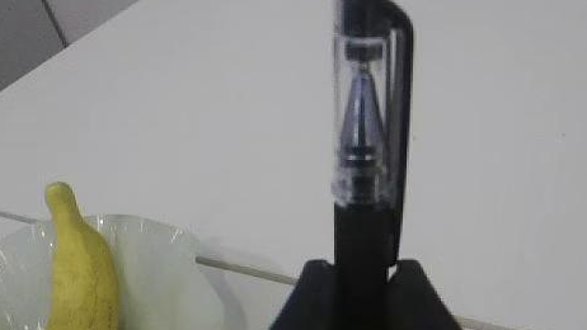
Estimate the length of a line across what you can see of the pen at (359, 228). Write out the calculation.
Actual size ≈ 1.2 cm
Endpoints: (334, 228), (399, 229)
Size in the image = √((399 − 334)² + (229 − 228)²) = 65 px
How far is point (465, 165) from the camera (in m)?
0.474
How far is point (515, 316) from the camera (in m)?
0.356
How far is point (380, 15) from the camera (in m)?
0.099
